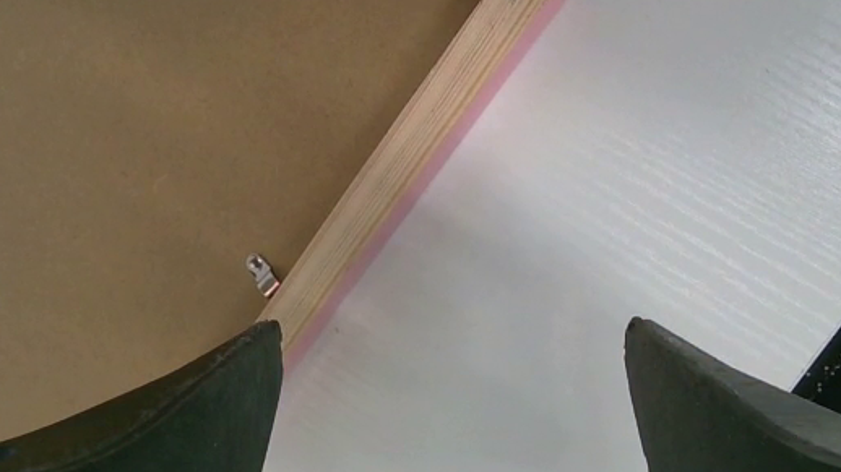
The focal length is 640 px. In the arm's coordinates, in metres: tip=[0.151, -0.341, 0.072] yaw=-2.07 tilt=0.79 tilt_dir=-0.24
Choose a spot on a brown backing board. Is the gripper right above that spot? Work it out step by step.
Brown backing board: at (132, 80)
Where the gripper would land: (503, 293)
Error right in the picture: about -0.133 m
Error up in the picture: about 0.074 m
Picture right, in the arm's axes = (cos(yaw), sin(yaw)) = (cos(-2.07), sin(-2.07)) = (-0.479, -0.878)
Picture up, in the arm's axes = (-sin(yaw), cos(yaw)) = (0.878, -0.479)
Move = error right * picture right + error up * picture up = -0.133 * (-0.479, -0.878) + 0.074 * (0.878, -0.479) = (0.129, 0.081) m
Target = tip + move = (0.151, -0.341) + (0.129, 0.081) = (0.280, -0.260) m
Distance to move = sqrt(0.129^2 + 0.081^2) = 0.152 m
Lined up (within 0.02 m)? 0.152 >= 0.02, so no
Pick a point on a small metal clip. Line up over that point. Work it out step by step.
Small metal clip: at (262, 268)
Where the gripper would land: (503, 293)
Error right in the picture: about -0.085 m
Error up in the picture: about 0.007 m
Picture right, in the arm's axes = (cos(yaw), sin(yaw)) = (cos(-2.07), sin(-2.07)) = (-0.479, -0.878)
Picture up, in the arm's axes = (-sin(yaw), cos(yaw)) = (0.878, -0.479)
Move = error right * picture right + error up * picture up = -0.085 * (-0.479, -0.878) + 0.007 * (0.878, -0.479) = (0.047, 0.071) m
Target = tip + move = (0.151, -0.341) + (0.047, 0.071) = (0.198, -0.270) m
Distance to move = sqrt(0.047^2 + 0.071^2) = 0.085 m
Lined up before the move (within 0.02 m)? 0.085 >= 0.02, so no
